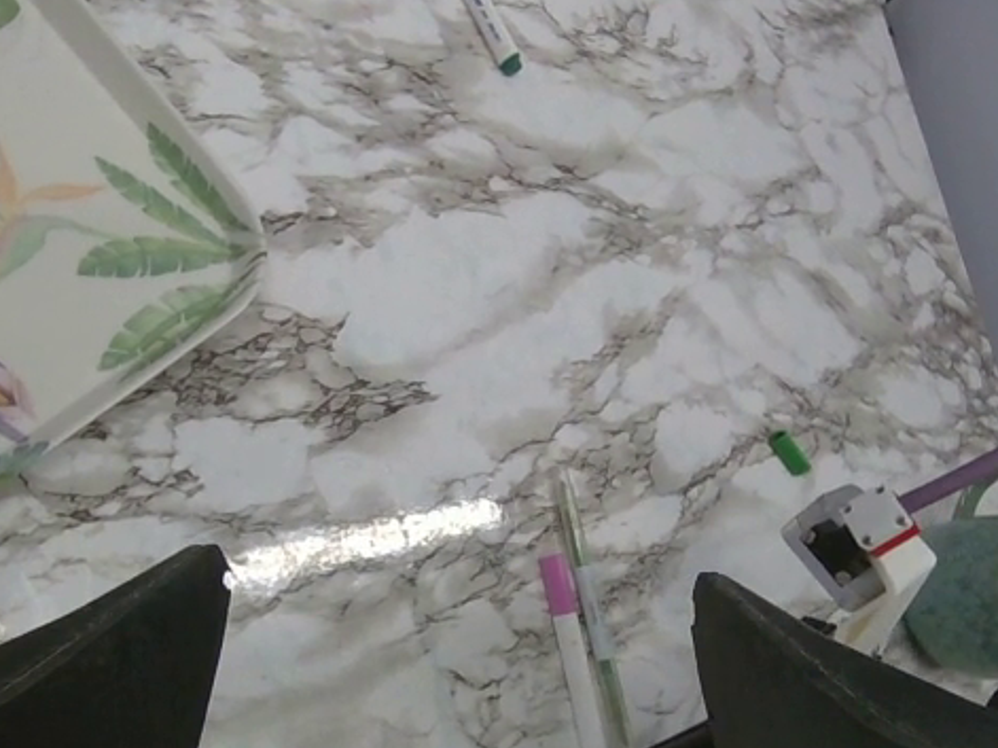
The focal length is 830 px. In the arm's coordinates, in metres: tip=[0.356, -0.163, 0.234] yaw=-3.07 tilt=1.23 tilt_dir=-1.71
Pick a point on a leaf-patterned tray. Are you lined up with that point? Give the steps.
Leaf-patterned tray: pixel (26, 234)
Where the gripper would land if lowered vertically: (197, 672)
Offset right in the picture ~ -0.084 m
Offset up in the picture ~ 0.164 m
Picture right, in the arm's axes = (cos(yaw), sin(yaw)) = (cos(-3.07), sin(-3.07)) = (-0.997, -0.072)
Picture up, in the arm's axes = (-sin(yaw), cos(yaw)) = (0.072, -0.997)
Move = offset right * picture right + offset up * picture up = -0.084 * (-0.997, -0.072) + 0.164 * (0.072, -0.997) = (0.096, -0.157) m
Goal = tip + move = (0.356, -0.163) + (0.096, -0.157) = (0.452, -0.320) m
Distance to move = sqrt(0.096**2 + (-0.157)**2) = 0.184 m
Lined up (within 0.02 m)? 0.184 >= 0.02, so no
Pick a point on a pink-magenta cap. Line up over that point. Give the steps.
Pink-magenta cap: pixel (558, 583)
Where the gripper would land if lowered vertically: (197, 672)
Offset right in the picture ~ 0.169 m
Offset up in the picture ~ 0.049 m
Picture right, in the arm's axes = (cos(yaw), sin(yaw)) = (cos(-3.07), sin(-3.07)) = (-0.997, -0.072)
Picture up, in the arm's axes = (-sin(yaw), cos(yaw)) = (0.072, -0.997)
Move = offset right * picture right + offset up * picture up = 0.169 * (-0.997, -0.072) + 0.049 * (0.072, -0.997) = (-0.165, -0.061) m
Goal = tip + move = (0.356, -0.163) + (-0.165, -0.061) = (0.191, -0.224) m
Distance to move = sqrt((-0.165)**2 + (-0.061)**2) = 0.176 m
Lined up before the move (within 0.02 m)? 0.176 >= 0.02, so no
